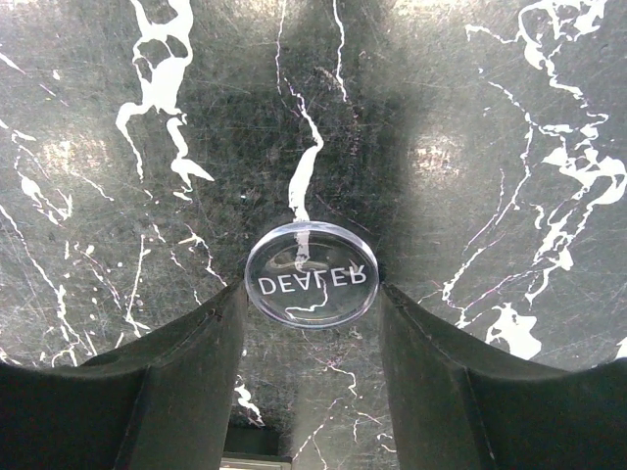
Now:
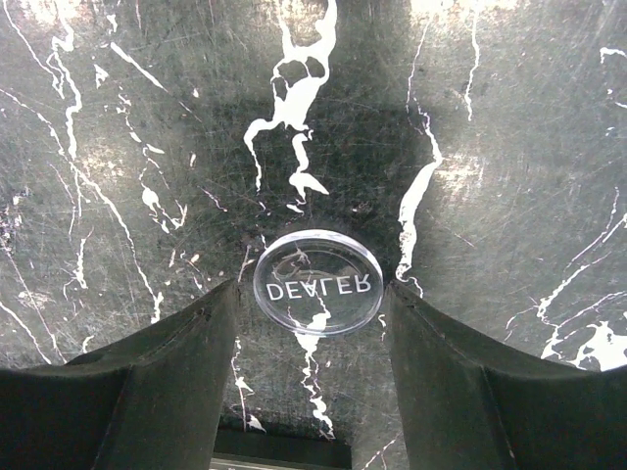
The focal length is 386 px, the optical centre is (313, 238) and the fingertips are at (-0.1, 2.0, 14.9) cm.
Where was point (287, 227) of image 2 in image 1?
[178, 216]
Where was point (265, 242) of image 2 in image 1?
[159, 231]
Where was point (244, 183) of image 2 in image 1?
[125, 171]
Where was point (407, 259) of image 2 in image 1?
[304, 248]
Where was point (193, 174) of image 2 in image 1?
[71, 162]
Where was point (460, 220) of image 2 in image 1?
[352, 205]
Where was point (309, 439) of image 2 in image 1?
[238, 427]
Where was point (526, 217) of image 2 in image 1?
[417, 201]
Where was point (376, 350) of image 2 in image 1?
[290, 337]
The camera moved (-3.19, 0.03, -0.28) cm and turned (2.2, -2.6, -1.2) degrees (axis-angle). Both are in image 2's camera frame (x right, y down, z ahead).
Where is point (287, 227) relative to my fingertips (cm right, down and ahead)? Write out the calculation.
In image 1: (178, 216)
Lens distortion: small
Without the rotation = (178, 216) rotated by (-2.2, 2.6, 1.2) degrees = (198, 228)
Parallax in x = 198 − 287 = -89 px
Pixels from centre = 198 − 313 = -115 px
Depth = (focal length × move right − pixels from centre × move ahead) / parallax = (386 × (-3.19) − (-115) × (-0.28)) / (-89) = (-1231.34 − 32.2) / (-89) = -1263.54 / (-89) = 14.2 cm
Right of the camera = (x − centre x) × depth / focal length = (287 − 313) × 14.2 / 386 = -1.0 cm
Down from the camera = (y − centre y) × depth / focal length = (227 − 238) × 14.2 / 386 = -0.4 cm
From the fingertips = (right, down, depth) − fingertips = (-1.0, -0.4, 14.2) − (-0.1, 2.0, 14.9) = (-0.9, -2.4, -0.7) cm
Would the fingertips close on that exact spot? no
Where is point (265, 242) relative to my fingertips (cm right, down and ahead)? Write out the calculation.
In image 1: (159, 231)
Lens distortion: small
Without the rotation = (159, 231) rotated by (-2.2, 2.6, 1.2) degrees = (179, 243)
Parallax in x = 179 − 265 = -86 px
Pixels from centre = 179 − 313 = -134 px
Depth = (focal length × move right − pixels from centre × move ahead) / parallax = (386 × (-3.19) − (-134) × (-0.28)) / (-86) = (-1231.34 − 37.52) / (-86) = -1268.86 / (-86) = 14.8 cm
Right of the camera = (x − centre x) × depth / focal length = (265 − 313) × 14.8 / 386 = -1.8 cm
Down from the camera = (y − centre y) × depth / focal length = (242 − 238) × 14.8 / 386 = 0.2 cm
From the fingertips = (right, down, depth) − fingertips = (-1.8, 0.2, 14.8) − (-0.1, 2.0, 14.9) = (-1.7, -1.8, -0.1) cm
Would the fingertips close on that exact spot? maybe
